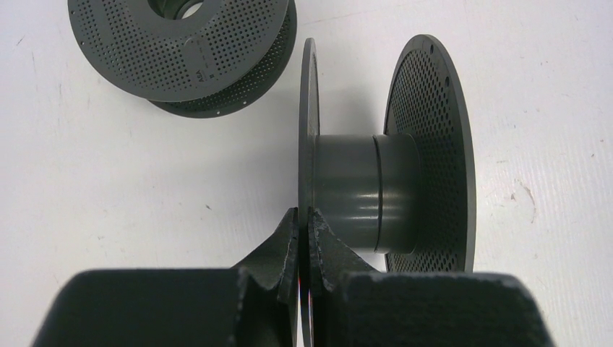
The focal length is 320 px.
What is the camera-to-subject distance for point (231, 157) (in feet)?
1.069

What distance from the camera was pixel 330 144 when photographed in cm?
18.5

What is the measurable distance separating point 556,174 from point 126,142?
0.442 meters

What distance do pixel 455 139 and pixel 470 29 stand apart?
243mm

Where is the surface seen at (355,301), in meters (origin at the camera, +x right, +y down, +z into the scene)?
(0.004, 0.012, 0.031)

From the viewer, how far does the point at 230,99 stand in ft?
1.067

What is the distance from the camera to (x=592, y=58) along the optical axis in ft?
1.004

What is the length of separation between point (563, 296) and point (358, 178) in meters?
0.272

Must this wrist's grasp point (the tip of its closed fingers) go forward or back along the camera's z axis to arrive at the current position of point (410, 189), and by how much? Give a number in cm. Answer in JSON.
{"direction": "forward", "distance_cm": 2.5}

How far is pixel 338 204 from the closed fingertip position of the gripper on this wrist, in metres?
0.031

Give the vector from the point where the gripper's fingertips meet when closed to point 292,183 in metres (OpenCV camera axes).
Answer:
(-0.018, -0.012, 0.171)

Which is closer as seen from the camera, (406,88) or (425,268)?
(425,268)

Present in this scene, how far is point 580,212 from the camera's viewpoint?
299 mm

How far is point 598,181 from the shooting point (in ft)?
0.983

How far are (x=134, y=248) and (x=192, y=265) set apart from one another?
0.066m

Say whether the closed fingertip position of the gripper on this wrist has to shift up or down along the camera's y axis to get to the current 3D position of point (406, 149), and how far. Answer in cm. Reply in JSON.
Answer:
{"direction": "up", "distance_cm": 3.4}

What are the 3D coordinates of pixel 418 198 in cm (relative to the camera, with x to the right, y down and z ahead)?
(5.9, 1.2, 17.4)

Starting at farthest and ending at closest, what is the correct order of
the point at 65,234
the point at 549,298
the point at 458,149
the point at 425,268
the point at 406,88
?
1. the point at 65,234
2. the point at 549,298
3. the point at 406,88
4. the point at 425,268
5. the point at 458,149

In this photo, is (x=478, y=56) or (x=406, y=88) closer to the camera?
(x=406, y=88)

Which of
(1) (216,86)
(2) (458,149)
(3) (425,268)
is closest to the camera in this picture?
(2) (458,149)

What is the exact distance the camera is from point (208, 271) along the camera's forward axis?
0.033m

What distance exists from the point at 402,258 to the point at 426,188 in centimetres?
5.7

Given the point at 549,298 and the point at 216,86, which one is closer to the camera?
the point at 216,86

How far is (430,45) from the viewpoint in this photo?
0.160 meters

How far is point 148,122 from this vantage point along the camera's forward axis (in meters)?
0.334

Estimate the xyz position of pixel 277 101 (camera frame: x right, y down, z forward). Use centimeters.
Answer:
(-3.5, -7.8, 32.6)

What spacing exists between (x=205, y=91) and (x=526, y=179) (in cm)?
31.2
